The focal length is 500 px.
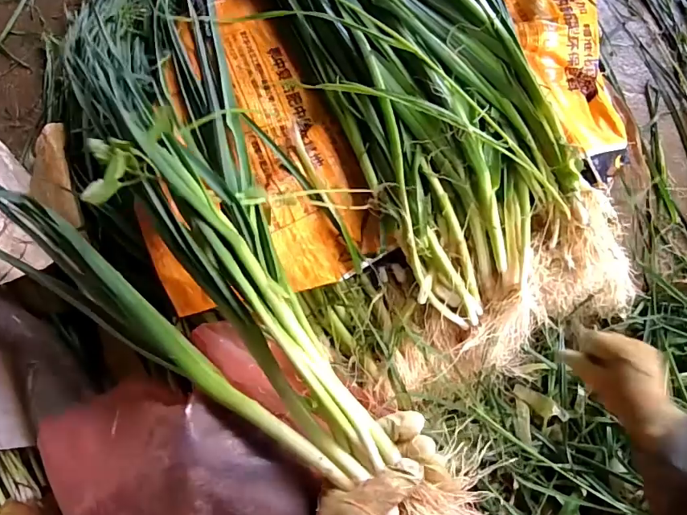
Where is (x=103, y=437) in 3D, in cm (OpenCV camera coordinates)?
(-24.6, 16.9, 43.2)

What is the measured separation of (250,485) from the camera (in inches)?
13.32

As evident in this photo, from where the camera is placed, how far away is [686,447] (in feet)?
1.063

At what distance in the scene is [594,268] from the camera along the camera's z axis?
1.940ft

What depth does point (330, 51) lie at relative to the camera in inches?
23.27

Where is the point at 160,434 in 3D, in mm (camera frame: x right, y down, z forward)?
(-152, 139, 366)

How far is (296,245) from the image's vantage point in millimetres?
574

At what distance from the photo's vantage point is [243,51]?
0.620m

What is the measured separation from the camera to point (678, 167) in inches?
30.44

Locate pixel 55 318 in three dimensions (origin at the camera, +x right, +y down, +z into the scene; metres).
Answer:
(-0.459, 0.076, 0.686)

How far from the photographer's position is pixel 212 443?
0.351 meters

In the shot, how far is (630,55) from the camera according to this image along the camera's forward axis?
823 millimetres
